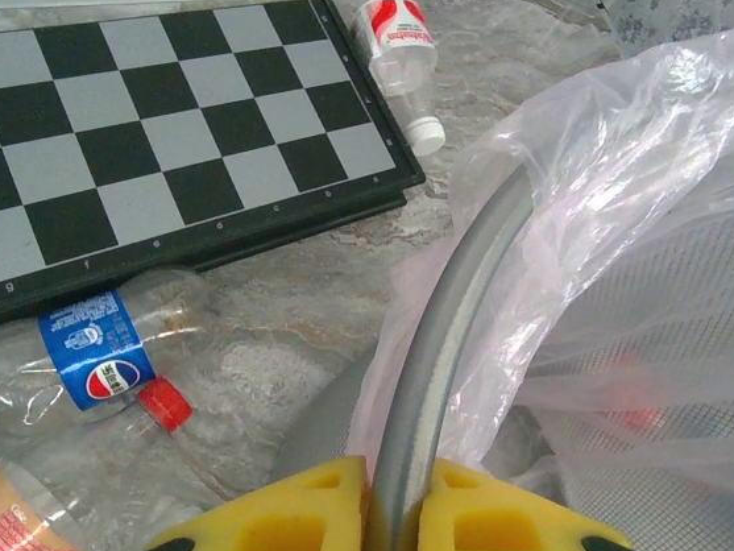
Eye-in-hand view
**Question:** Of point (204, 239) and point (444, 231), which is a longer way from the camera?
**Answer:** Point (444, 231) is further.

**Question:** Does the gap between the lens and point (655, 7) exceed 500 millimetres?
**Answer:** yep

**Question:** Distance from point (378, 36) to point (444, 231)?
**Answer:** I get 163 millimetres.

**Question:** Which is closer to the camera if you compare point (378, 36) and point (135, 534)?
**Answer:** That's point (135, 534).

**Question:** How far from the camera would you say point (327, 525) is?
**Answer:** Depth: 66 millimetres.

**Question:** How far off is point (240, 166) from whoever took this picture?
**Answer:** I'd say 352 millimetres.

